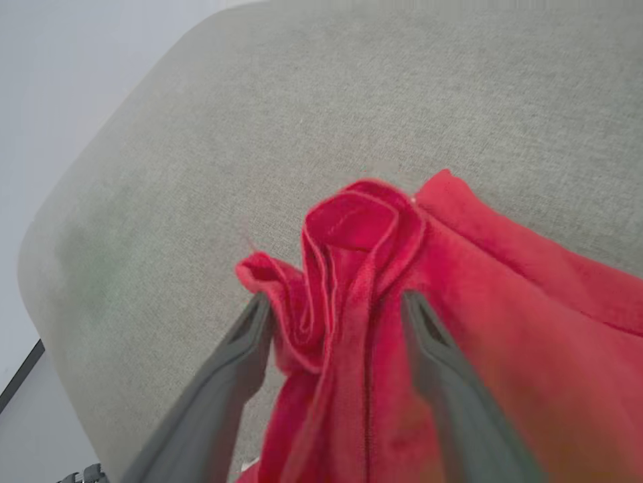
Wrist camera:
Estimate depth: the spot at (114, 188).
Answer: 33.1 cm from the camera.
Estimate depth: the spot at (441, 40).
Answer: 24.0 cm from the camera.
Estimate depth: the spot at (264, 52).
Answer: 33.9 cm from the camera.
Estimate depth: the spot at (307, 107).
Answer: 25.8 cm from the camera.
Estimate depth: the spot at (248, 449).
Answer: 16.1 cm from the camera.
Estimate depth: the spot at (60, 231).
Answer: 35.9 cm from the camera.
